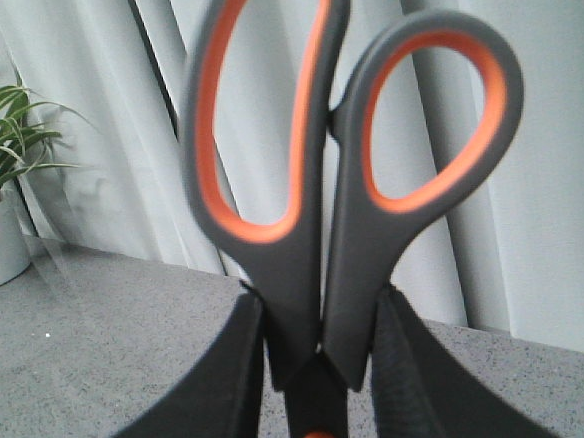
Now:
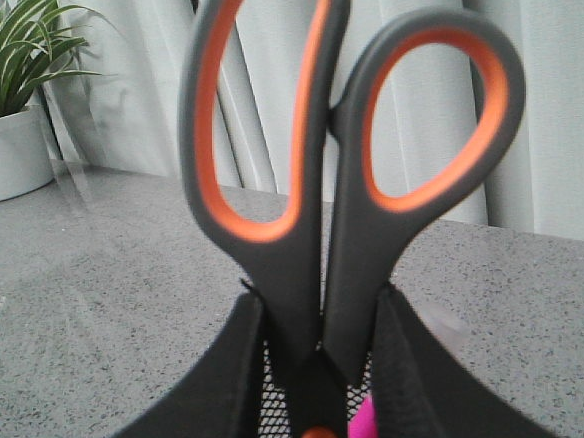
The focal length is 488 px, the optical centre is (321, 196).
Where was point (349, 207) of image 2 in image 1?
moved
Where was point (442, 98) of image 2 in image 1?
hidden
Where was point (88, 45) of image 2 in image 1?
[61, 136]
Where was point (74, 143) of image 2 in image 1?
[50, 223]
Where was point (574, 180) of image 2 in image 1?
[544, 291]
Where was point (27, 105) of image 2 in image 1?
[1, 192]
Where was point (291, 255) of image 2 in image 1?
moved
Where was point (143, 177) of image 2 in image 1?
[123, 258]
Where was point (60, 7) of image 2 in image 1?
[31, 103]
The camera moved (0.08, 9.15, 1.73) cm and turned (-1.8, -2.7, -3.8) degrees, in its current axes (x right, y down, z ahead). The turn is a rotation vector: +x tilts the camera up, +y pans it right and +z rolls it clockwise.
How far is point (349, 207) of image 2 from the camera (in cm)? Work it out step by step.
Match in image 1: it moved, so can't triangulate
Estimated depth ~ 10.3 cm
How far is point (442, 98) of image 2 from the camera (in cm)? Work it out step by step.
Match in image 1: hidden, so can't triangulate
Estimated depth ~ 42.5 cm
